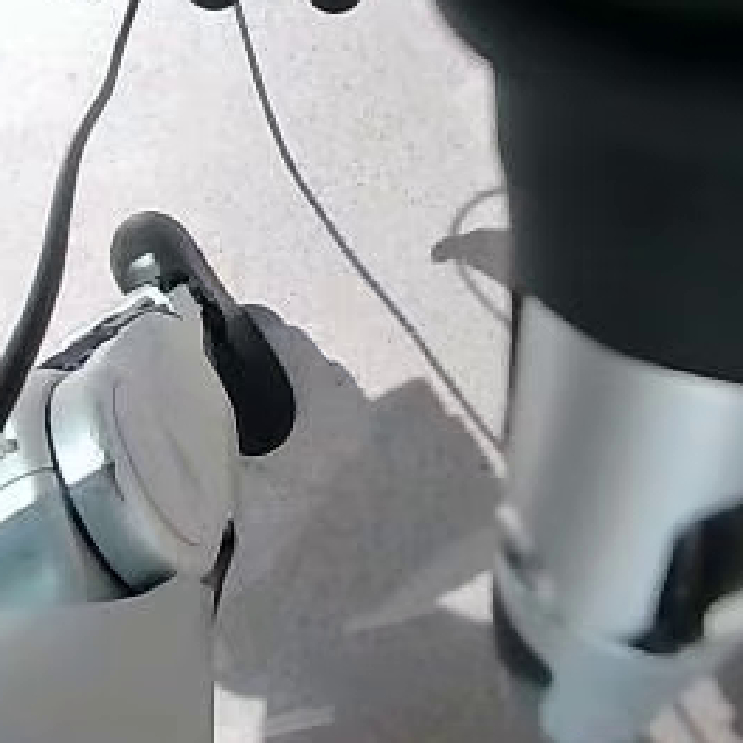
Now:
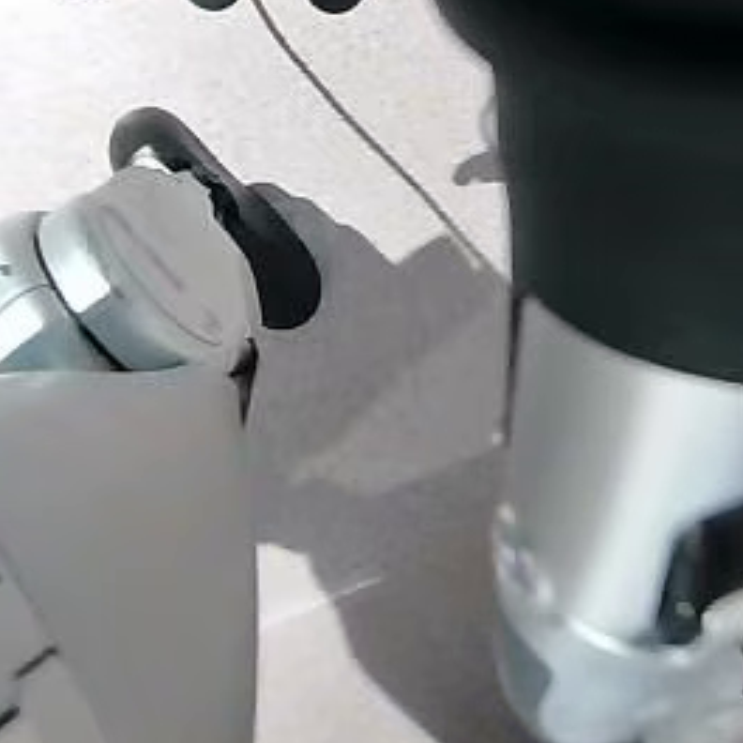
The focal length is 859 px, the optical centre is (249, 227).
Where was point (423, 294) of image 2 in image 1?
[398, 436]
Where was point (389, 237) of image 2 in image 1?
[373, 376]
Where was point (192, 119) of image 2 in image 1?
[196, 230]
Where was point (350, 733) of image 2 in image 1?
out of view
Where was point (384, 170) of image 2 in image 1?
[376, 308]
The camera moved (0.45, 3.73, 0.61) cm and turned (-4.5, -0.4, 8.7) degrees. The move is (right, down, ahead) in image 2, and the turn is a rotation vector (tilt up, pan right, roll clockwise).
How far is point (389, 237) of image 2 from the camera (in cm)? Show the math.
Same point in image 1: (373, 376)
Lens distortion: small
Without the rotation = (373, 376) rotated by (4.5, 0.4, -8.7) degrees = (394, 287)
Parallax in y = 287 − 237 = 50 px
Pixels from centre = 287 − 227 = 60 px
Depth = (focal length × move down − pixels from centre × move ahead) / parallax = (859 × 3.73 − 60 × 0.61) / 50 = (3204.07 − 36.6) / 50 = 3167.47 / 50 = 63.3 cm
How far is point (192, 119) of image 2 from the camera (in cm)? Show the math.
Same point in image 1: (196, 230)
Lens distortion: small
Without the rotation = (196, 230) rotated by (4.5, 0.4, -8.7) degrees = (198, 170)
Parallax in y = 170 − 119 = 51 px
Pixels from centre = 170 − 227 = -57 px
Depth = (focal length × move down − pixels from centre × move ahead) / parallax = (859 × 3.73 − (-57) × 0.61) / 51 = (3204.07 − (-34.77)) / 51 = 3238.84 / 51 = 63.5 cm
